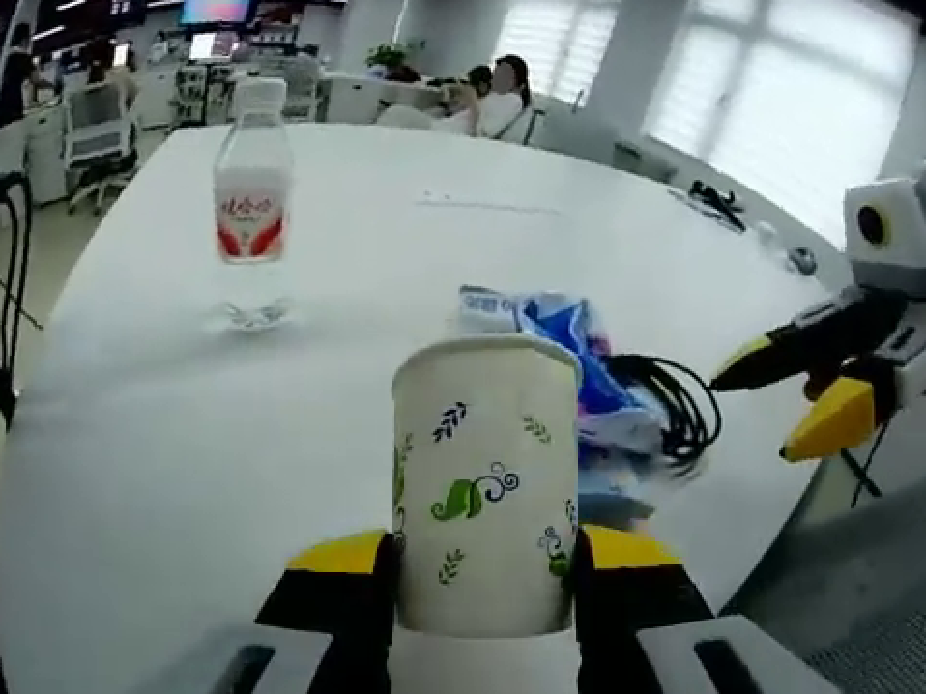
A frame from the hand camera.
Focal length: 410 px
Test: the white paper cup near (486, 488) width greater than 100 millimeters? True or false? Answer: false
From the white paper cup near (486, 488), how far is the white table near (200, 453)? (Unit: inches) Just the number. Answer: 7.3
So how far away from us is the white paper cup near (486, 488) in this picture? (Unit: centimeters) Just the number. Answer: 9.8
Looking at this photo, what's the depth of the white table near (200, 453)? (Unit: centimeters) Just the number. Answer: 18.8
